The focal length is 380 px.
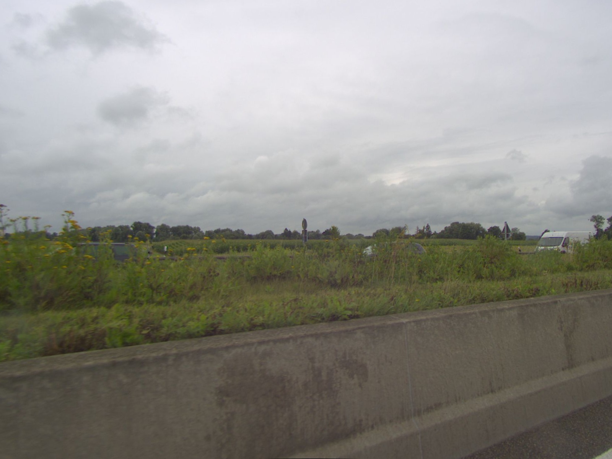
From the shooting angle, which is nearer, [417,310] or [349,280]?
[417,310]

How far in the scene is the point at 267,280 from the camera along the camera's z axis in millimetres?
4283

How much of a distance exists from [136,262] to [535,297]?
379cm

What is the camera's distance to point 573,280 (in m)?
4.83

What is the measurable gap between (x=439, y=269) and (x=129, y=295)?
3.99m

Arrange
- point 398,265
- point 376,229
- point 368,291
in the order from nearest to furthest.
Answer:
1. point 368,291
2. point 398,265
3. point 376,229

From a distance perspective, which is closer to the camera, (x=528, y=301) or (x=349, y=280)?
(x=528, y=301)

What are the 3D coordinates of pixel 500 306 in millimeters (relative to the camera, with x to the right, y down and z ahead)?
(1594, 603, 3037)

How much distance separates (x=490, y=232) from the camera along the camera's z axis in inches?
244

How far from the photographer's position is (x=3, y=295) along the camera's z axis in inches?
128

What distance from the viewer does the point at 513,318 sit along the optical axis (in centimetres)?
309

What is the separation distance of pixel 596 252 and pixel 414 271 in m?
5.23

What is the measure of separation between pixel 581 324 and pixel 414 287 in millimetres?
1600

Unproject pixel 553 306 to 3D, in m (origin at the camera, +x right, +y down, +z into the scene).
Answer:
(2.24, 0.67, 3.36)

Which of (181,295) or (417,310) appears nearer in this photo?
(417,310)

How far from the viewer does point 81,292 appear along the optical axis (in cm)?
318

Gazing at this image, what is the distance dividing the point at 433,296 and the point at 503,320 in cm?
58

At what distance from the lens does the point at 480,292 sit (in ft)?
10.9

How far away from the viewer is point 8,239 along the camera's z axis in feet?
11.5

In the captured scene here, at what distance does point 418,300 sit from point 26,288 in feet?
10.4

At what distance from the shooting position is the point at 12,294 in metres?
3.07

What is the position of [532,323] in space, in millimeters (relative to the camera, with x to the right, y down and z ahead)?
(1947, 771, 3186)

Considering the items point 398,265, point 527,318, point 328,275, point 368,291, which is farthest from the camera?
point 398,265
